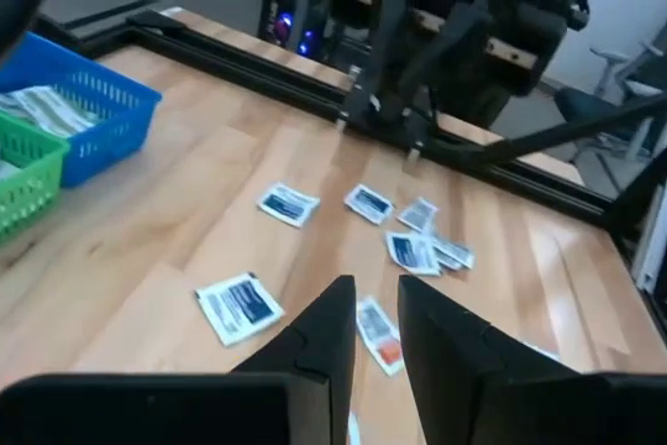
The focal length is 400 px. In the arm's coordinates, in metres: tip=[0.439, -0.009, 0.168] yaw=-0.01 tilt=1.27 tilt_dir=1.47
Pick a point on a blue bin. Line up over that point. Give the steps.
Blue bin: at (41, 63)
Going straight down, the gripper lands: below the picture
Gap right in the picture: about -0.282 m
Gap up in the picture: about 0.324 m
Picture right, in the arm's axes = (cos(yaw), sin(yaw)) = (cos(-0.01), sin(-0.01)) = (1.000, -0.010)
Picture up, in the arm's axes = (-sin(yaw), cos(yaw)) = (0.010, 1.000)
Move = gap right * picture right + gap up * picture up = -0.282 * (1.000, -0.010) + 0.324 * (0.010, 1.000) = (-0.279, 0.327) m
Goal = tip + move = (0.439, -0.009) + (-0.279, 0.327) = (0.160, 0.318) m
Distance to move = sqrt((-0.279)^2 + 0.327^2) = 0.430 m
Lined up to begin with (within 0.02 m)? 0.430 >= 0.02, so no
